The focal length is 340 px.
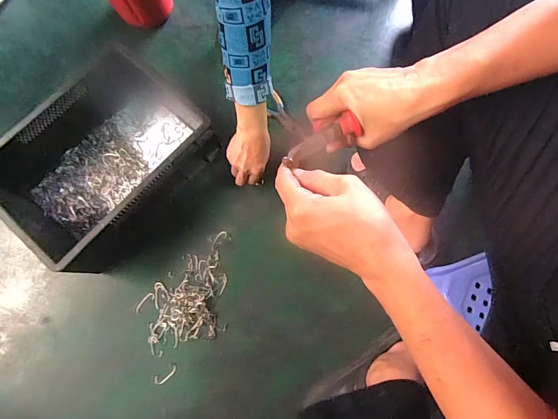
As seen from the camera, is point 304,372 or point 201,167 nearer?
point 304,372

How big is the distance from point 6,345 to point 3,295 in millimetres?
87

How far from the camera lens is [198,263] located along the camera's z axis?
0.638 m

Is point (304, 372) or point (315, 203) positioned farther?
point (304, 372)

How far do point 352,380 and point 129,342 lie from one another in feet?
1.294

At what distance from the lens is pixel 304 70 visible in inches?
28.62

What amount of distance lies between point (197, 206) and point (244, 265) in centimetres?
14.2

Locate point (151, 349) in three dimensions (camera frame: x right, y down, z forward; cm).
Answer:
(-22.2, 24.5, 60.8)

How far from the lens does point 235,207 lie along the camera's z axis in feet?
2.153

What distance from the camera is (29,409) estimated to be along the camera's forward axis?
1.997ft

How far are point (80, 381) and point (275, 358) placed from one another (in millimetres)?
341

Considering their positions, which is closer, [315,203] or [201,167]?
[315,203]

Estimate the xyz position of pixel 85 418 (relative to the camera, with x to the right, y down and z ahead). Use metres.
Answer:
(-0.324, 0.352, 0.592)

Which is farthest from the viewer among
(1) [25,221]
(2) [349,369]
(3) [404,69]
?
(1) [25,221]

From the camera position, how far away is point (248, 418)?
56.0 centimetres

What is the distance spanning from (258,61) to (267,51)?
2.0 centimetres

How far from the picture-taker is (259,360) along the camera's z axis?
58.5 centimetres

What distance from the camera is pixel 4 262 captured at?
672 mm

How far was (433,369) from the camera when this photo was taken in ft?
0.745

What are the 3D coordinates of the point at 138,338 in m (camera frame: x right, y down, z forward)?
(-0.248, 0.229, 0.619)

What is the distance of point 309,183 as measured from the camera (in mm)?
273

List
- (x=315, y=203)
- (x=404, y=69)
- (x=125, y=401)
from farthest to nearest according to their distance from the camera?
(x=125, y=401) → (x=404, y=69) → (x=315, y=203)

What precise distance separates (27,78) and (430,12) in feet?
2.792
